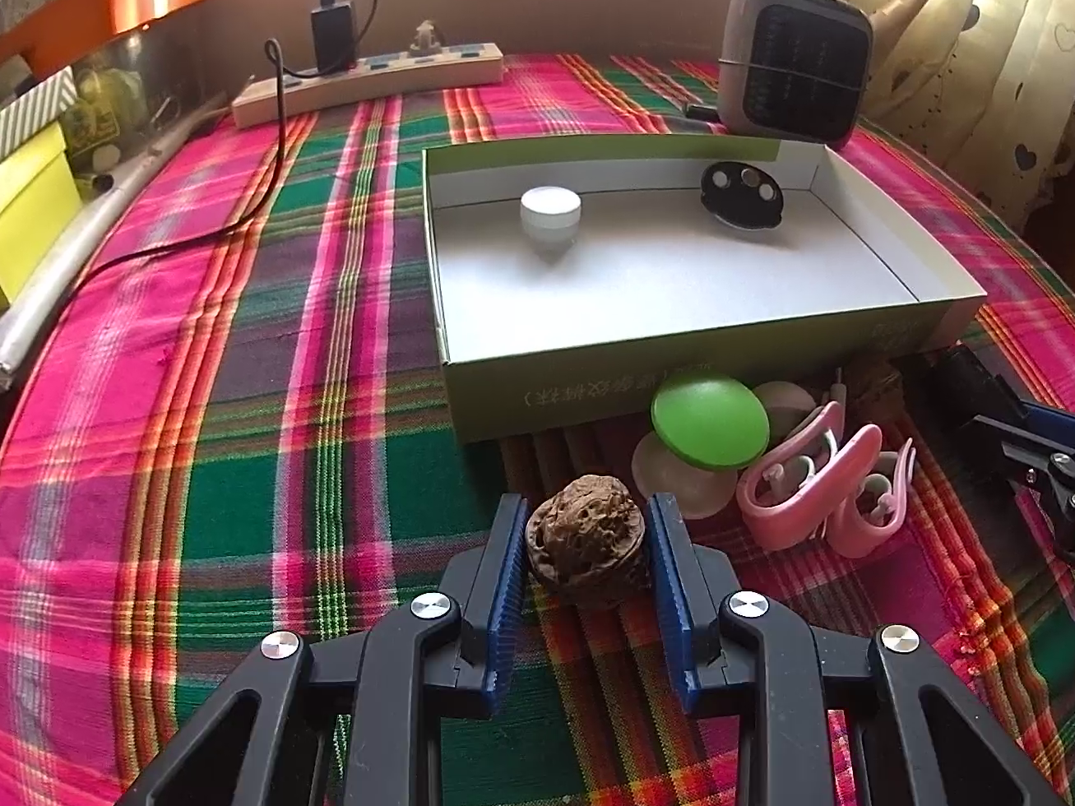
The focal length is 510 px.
Judging from the image, how far is the power strip at (455, 67) from the walnut at (587, 534)? (Unit: m) Answer in JSON.
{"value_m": 0.423}
To grasp the walnut at (587, 534), what opening width is needed? (Unit: m) Answer in JSON.
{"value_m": 0.026}
What's farther from the viewpoint: the power strip or the walnut at (587, 534)? Answer in JSON.
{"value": "power strip"}
